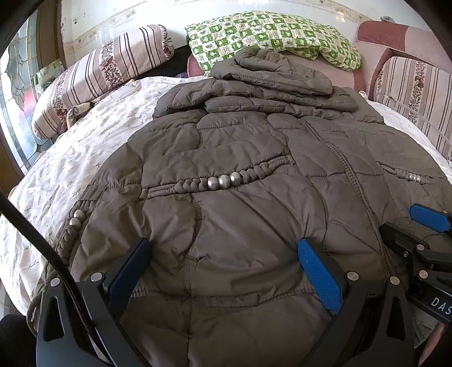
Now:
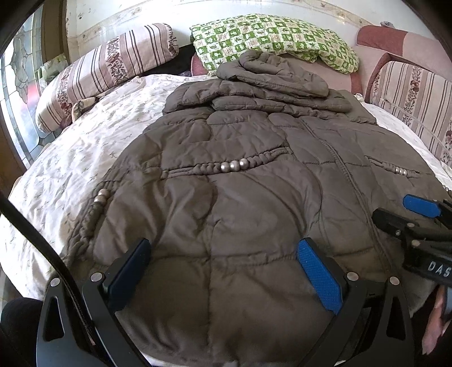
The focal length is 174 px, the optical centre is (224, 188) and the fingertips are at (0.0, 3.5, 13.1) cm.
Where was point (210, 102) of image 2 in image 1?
[202, 104]
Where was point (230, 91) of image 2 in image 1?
[224, 91]
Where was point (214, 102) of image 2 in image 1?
[207, 104]
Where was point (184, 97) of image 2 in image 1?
[174, 100]
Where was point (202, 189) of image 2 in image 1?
[184, 214]
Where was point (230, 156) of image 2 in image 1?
[219, 169]
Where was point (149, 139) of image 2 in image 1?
[131, 149]
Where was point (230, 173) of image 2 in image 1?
[218, 191]
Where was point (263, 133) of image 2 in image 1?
[260, 138]
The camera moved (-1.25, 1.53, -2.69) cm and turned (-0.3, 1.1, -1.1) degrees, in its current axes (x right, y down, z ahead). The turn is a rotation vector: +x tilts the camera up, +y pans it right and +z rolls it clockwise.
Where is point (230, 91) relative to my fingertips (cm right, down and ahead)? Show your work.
Match in image 1: (224, 91)
Lens distortion: too large to triangulate
Estimated depth ≈ 28.1 cm
Right of the camera ≈ 1.0 cm
Down from the camera ≈ -17.6 cm
From the fingertips = (right, down, depth) - fingertips = (1.0, -17.6, 28.1) - (0.0, 3.5, 13.1) = (1.0, -21.1, 15.0) cm
If I closed now, would that point be between the fingertips? no
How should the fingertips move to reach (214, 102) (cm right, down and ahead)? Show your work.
Match in image 1: (207, 104)
Lens distortion: small
Corrected for the turn = (207, 104) rotated by (0.3, -1.1, 1.1) degrees = (205, 102)
Disparity in x = 205 - 214 = -9 px, too small to triangulate
Estimated depth ≈ 28.1 cm
Right of the camera ≈ -1.8 cm
Down from the camera ≈ -15.2 cm
From the fingertips = (right, down, depth) - fingertips = (-1.8, -15.2, 28.1) - (0.0, 3.5, 13.1) = (-1.8, -18.7, 15.0) cm
If I closed now, would that point be between the fingertips? no
